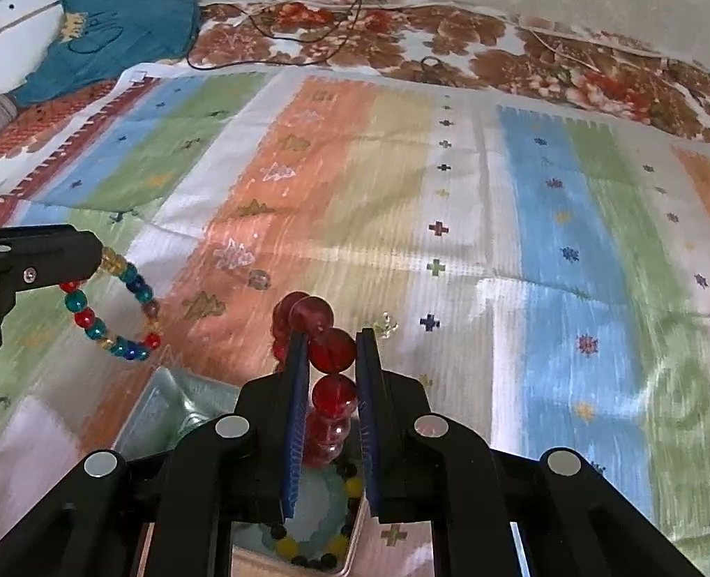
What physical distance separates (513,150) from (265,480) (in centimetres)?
54.6

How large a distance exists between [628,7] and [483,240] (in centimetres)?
78.3

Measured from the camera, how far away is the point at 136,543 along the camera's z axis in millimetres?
60

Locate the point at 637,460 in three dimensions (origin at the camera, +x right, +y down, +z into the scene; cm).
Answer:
(21.3, 13.5, 25.4)

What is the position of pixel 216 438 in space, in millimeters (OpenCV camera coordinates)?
(-25, 28, 72)

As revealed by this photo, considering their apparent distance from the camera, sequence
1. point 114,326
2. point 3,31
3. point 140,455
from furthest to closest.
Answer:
point 3,31 > point 114,326 > point 140,455

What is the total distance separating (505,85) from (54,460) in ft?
2.633

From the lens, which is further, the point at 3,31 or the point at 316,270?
the point at 3,31

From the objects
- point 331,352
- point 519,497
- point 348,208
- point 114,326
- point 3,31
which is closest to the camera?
point 519,497

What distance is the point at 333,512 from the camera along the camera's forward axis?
24.0 cm

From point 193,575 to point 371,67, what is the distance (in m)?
0.770

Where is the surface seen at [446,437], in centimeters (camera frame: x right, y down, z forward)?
(1.7, 2.8, 7.5)

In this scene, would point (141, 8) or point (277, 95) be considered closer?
point (277, 95)

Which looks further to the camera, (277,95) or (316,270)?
(277,95)

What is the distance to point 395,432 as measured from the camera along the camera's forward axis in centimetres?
8.0

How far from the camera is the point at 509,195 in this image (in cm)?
45.0

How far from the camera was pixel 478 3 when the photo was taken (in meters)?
0.766

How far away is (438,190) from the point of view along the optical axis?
1.476 feet

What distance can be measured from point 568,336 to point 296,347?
0.956ft

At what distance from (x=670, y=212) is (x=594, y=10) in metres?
0.572

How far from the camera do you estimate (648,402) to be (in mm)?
284

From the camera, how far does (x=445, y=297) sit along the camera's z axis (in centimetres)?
35.5

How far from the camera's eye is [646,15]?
0.646 metres
